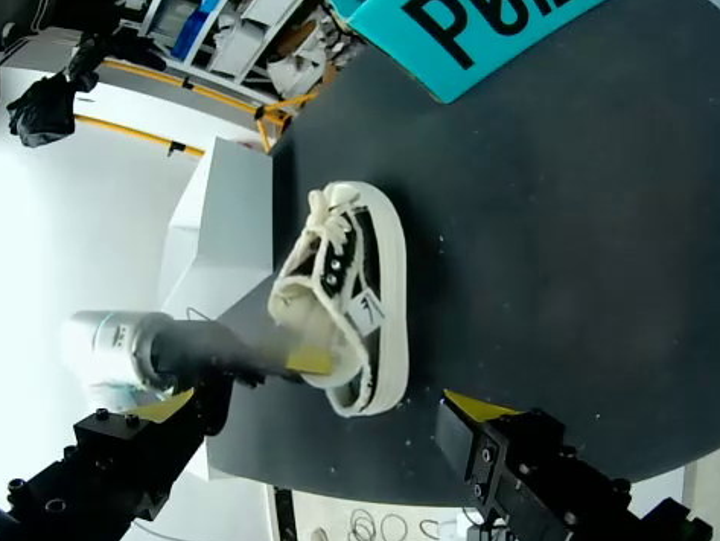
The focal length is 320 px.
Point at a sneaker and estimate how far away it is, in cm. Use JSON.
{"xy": [338, 296], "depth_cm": 28.8}
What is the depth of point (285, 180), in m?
0.599
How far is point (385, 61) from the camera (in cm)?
41.4
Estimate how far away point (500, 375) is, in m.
0.221
